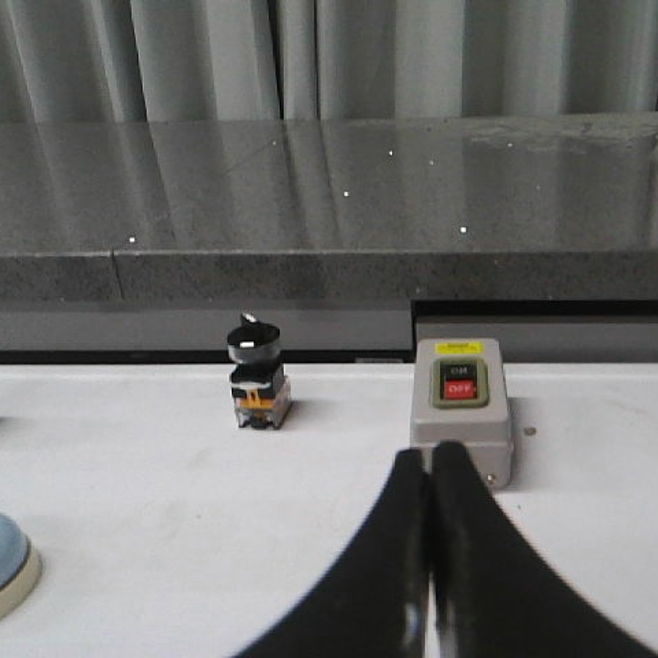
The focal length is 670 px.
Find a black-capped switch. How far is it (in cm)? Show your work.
Position in the image: (254, 391)
Edges: (254, 316), (263, 426)
Apparent size = √((263 - 254)² + (426 - 316)²) = 110 px
Physical size ≈ 7.6 cm
Depth = focal length × physical size / apparent size = 670 × 7.6 / 110 = 46.3 cm
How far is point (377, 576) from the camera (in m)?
0.07
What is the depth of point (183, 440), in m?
0.45
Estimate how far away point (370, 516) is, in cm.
8.9
